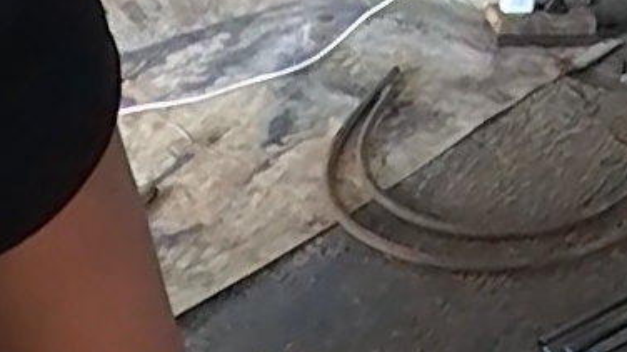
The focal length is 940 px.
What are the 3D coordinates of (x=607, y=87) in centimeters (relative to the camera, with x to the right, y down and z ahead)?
(38.0, -11.4, 119.7)

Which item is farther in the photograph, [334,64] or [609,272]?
[334,64]

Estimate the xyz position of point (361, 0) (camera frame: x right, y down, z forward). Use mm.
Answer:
(74, -269, 1453)

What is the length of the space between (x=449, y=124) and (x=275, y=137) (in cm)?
20.3

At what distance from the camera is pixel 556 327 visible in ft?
2.528

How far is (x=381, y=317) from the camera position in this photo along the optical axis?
32.54 inches

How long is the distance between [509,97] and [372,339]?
46.3 cm

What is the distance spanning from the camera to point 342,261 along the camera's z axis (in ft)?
2.955

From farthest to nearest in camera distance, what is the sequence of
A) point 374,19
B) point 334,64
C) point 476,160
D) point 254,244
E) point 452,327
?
point 374,19
point 334,64
point 476,160
point 254,244
point 452,327

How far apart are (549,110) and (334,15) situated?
409 mm

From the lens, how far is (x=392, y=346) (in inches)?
31.22

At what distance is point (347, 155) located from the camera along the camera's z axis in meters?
1.058

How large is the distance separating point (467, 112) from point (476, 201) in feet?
0.573

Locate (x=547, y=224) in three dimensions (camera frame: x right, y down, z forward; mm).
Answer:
(229, 47, 909)

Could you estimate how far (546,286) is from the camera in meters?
0.834

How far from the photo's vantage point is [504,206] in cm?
95.7

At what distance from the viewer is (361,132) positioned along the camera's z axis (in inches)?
43.34

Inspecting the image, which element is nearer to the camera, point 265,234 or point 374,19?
point 265,234

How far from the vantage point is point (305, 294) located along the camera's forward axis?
867mm

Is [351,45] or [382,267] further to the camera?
[351,45]

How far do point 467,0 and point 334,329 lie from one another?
0.744 metres

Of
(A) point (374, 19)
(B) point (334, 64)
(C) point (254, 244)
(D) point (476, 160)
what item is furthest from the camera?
(A) point (374, 19)

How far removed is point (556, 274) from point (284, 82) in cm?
49.3
